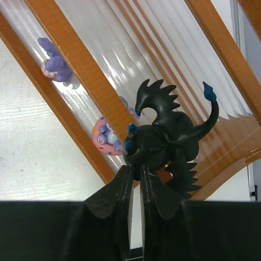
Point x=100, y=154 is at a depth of 32.4 centimeters.
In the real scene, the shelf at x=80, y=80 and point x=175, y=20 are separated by 25.2 centimeters, point to point.
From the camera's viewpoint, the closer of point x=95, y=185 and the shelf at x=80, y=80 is the shelf at x=80, y=80.
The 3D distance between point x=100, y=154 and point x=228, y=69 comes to 20.6 centimeters.
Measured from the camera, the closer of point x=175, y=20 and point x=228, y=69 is point x=228, y=69.
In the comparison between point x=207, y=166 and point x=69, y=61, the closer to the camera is point x=69, y=61.
